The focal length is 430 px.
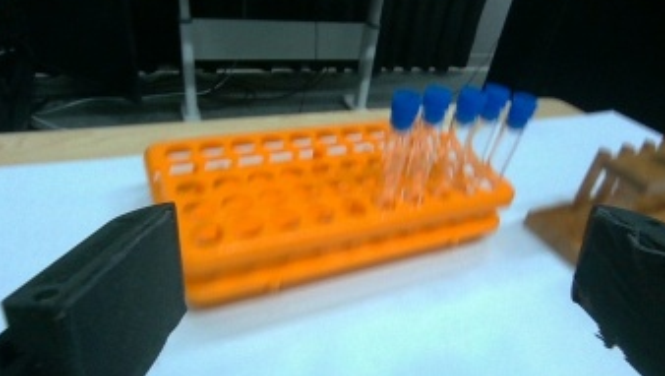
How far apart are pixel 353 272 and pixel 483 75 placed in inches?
108.65

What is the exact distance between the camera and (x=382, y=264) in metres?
0.300

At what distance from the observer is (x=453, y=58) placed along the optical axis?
2.717m

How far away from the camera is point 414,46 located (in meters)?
2.541

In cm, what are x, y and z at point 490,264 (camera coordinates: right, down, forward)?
(11.8, 5.7, 31.4)

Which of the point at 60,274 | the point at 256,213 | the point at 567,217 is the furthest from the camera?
the point at 567,217

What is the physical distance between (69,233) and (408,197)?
22.9cm

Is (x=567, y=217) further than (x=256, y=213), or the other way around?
(x=567, y=217)

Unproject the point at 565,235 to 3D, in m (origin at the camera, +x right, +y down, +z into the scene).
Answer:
(0.184, 0.037, 0.331)

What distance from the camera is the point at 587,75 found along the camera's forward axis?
1255mm

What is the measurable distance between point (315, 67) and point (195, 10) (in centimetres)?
72.4

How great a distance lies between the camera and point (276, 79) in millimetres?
2235

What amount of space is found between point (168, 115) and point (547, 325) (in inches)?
69.55

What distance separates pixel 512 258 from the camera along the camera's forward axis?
0.323m

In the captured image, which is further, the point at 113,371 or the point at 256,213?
the point at 256,213

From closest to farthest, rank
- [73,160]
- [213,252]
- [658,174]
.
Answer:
[213,252], [658,174], [73,160]

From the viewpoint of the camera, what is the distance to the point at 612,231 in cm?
7.8

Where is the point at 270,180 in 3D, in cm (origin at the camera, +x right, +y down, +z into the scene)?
(-4.1, -0.5, 28.9)

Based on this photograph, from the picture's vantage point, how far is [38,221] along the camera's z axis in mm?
295

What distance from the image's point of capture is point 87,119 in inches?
66.27

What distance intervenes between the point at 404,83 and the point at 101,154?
7.251 ft

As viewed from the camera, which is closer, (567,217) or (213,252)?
(213,252)

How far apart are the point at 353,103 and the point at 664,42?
1.234 m
